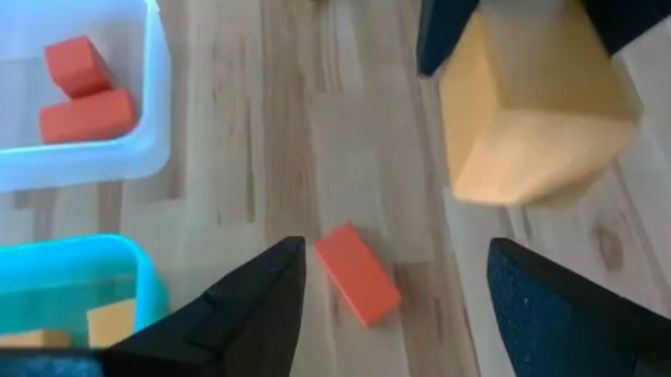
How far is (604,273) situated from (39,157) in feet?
1.184

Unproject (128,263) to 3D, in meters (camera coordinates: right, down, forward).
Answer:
(-0.126, 0.046, 0.288)

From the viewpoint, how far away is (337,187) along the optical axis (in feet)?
1.072

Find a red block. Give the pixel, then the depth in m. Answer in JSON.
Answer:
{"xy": [360, 275], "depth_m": 0.289}

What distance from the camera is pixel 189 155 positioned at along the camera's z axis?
0.336m

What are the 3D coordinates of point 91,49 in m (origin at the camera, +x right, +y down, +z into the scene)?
(-0.174, -0.100, 0.336)

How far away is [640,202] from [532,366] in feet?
0.974

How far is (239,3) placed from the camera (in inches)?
15.32

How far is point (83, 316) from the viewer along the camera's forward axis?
294mm

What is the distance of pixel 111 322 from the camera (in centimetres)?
26.4

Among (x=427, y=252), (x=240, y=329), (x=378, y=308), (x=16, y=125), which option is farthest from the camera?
(x=16, y=125)

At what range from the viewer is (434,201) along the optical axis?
32.1cm

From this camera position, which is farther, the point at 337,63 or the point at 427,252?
the point at 337,63

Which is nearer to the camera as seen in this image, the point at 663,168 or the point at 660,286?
the point at 660,286

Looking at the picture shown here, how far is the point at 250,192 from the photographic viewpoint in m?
0.326

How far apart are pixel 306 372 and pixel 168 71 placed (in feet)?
0.757

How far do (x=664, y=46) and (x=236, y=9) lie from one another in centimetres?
36.4

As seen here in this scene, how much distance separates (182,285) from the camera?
302 mm
